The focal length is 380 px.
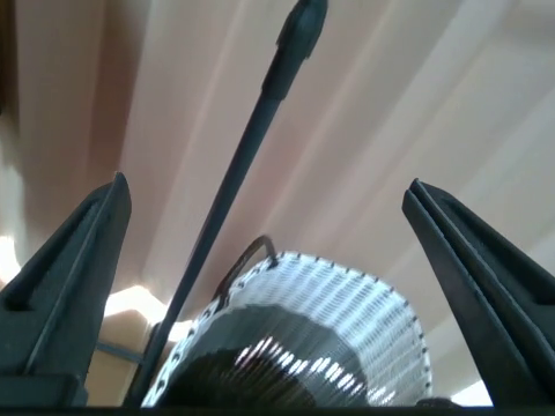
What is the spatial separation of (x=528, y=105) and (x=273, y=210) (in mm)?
410

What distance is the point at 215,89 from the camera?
0.559 meters

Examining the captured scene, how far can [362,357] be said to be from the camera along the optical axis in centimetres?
71.4

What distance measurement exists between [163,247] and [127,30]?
428 mm

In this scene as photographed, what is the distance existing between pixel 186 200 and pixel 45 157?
0.847 feet

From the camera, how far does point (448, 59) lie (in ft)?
1.757

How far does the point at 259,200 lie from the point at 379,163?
0.213 m

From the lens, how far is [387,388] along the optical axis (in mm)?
642

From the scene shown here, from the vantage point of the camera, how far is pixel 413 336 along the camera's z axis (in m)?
0.632

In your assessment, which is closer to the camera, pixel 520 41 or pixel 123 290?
pixel 520 41

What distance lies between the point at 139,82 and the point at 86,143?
153 millimetres

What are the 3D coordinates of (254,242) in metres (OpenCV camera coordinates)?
(-0.044, 0.065, 0.712)

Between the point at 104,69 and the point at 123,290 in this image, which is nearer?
the point at 104,69

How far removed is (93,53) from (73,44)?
0.092ft

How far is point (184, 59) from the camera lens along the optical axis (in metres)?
0.527

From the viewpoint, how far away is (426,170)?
62.8cm

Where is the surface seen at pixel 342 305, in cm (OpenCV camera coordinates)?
(12.0, 18.2, 71.0)

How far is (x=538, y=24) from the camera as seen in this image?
499 millimetres

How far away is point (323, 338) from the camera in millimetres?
750

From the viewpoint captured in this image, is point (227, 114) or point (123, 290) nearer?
point (227, 114)

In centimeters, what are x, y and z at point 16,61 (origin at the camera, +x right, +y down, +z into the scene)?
(-38.5, -21.7, 51.5)
